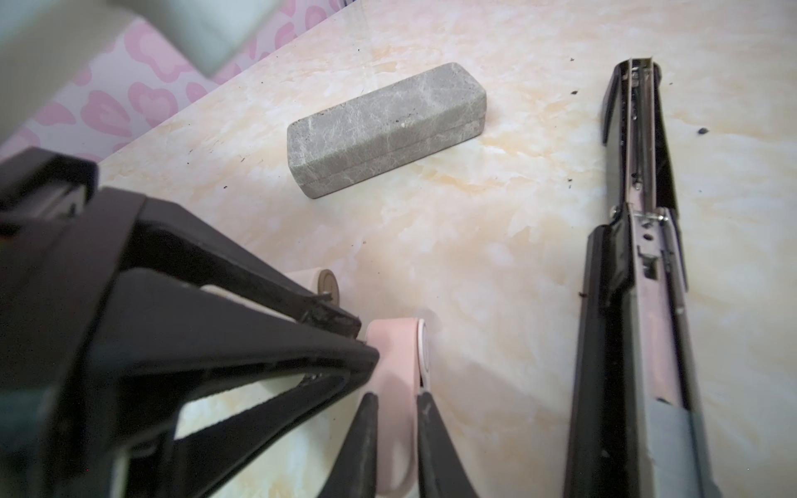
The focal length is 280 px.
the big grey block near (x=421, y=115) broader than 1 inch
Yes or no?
Yes
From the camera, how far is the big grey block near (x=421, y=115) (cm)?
20.8
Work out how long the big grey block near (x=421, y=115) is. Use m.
0.156
